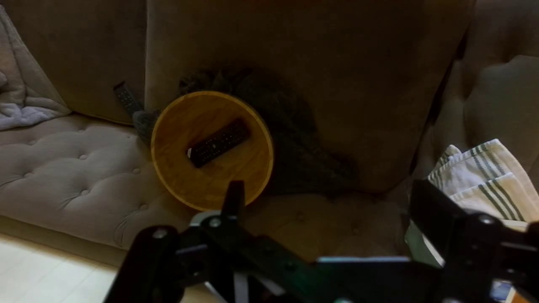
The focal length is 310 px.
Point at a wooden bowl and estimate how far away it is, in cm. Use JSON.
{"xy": [221, 179], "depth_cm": 80.1}
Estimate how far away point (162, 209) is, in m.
0.766
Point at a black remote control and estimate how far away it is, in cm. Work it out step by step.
Position in the image: (218, 144)
Endpoints: (212, 133), (224, 153)
Size in pixels = √((224 − 212)² + (153 − 133)²) = 23 px
Actual size ≈ 5.7 cm
Distance = focal length × actual size / size in pixels = 310 × 5.7 / 23 = 76.8 cm
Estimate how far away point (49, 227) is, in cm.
75.6
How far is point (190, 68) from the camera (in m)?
0.833
